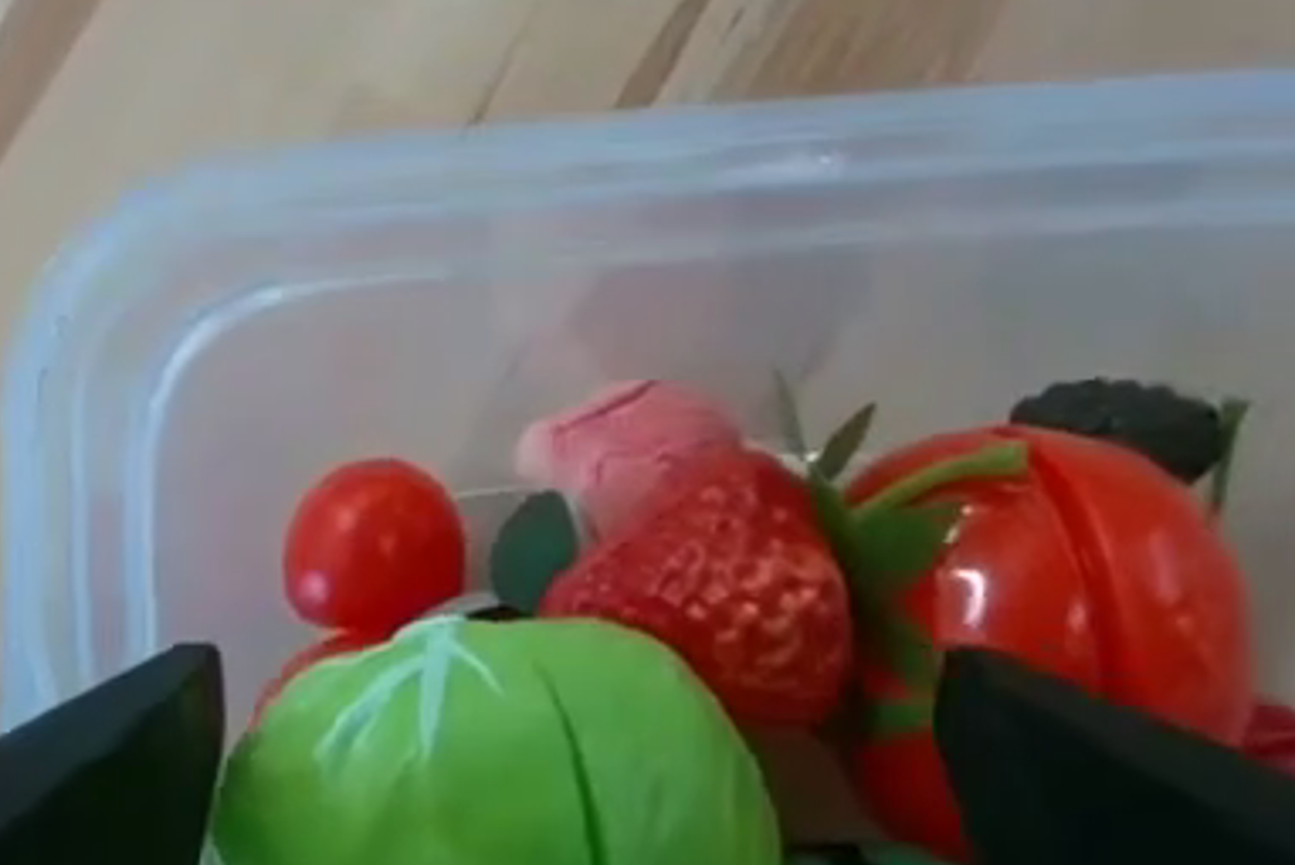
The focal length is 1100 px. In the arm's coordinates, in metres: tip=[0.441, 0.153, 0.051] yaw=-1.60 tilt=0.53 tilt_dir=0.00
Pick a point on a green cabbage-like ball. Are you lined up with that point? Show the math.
Green cabbage-like ball: pixel (493, 819)
Going straight down, the gripper lands at: (608, 705)
Error right in the image ≈ -0.011 m
Error up in the image ≈ -0.009 m
Image right, in the arm's axes = (cos(yaw), sin(yaw)) = (cos(-1.60), sin(-1.60)) = (-0.029, -1.000)
Image up, in the arm's axes = (-sin(yaw), cos(yaw)) = (1.000, -0.029)
Move = error right * image right + error up * image up = -0.011 * (-0.029, -1.000) + (-0.009) * (1.000, -0.029) = (-0.009, 0.011) m
Goal = tip + move = (0.441, 0.153) + (-0.009, 0.011) = (0.432, 0.164) m
Distance to move = sqrt((-0.009)^2 + 0.011^2) = 0.014 m
Lined up (within 0.02 m)? 0.014 < 0.02, so yes
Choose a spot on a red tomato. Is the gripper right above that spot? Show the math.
Red tomato: pixel (374, 568)
Going straight down, the gripper lands at: (608, 705)
Error right in the image ≈ -0.029 m
Error up in the image ≈ 0.018 m
Image right, in the arm's axes = (cos(yaw), sin(yaw)) = (cos(-1.60), sin(-1.60)) = (-0.029, -1.000)
Image up, in the arm's axes = (-sin(yaw), cos(yaw)) = (1.000, -0.029)
Move = error right * image right + error up * image up = -0.029 * (-0.029, -1.000) + 0.018 * (1.000, -0.029) = (0.019, 0.028) m
Goal = tip + move = (0.441, 0.153) + (0.019, 0.028) = (0.460, 0.181) m
Distance to move = sqrt(0.019^2 + 0.028^2) = 0.034 m
Lined up (within 0.02 m)? 0.034 >= 0.02, so no
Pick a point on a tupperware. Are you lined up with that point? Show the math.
Tupperware: pixel (1286, 242)
Going straight down, the gripper lands at: (608, 705)
Error right in the image ≈ 0.115 m
Error up in the image ≈ 0.074 m
Image right, in the arm's axes = (cos(yaw), sin(yaw)) = (cos(-1.60), sin(-1.60)) = (-0.029, -1.000)
Image up, in the arm's axes = (-sin(yaw), cos(yaw)) = (1.000, -0.029)
Move = error right * image right + error up * image up = 0.115 * (-0.029, -1.000) + 0.074 * (1.000, -0.029) = (0.071, -0.117) m
Goal = tip + move = (0.441, 0.153) + (0.071, -0.117) = (0.512, 0.036) m
Distance to move = sqrt(0.071^2 + (-0.117)^2) = 0.137 m
Lined up (within 0.02 m)? 0.137 >= 0.02, so no
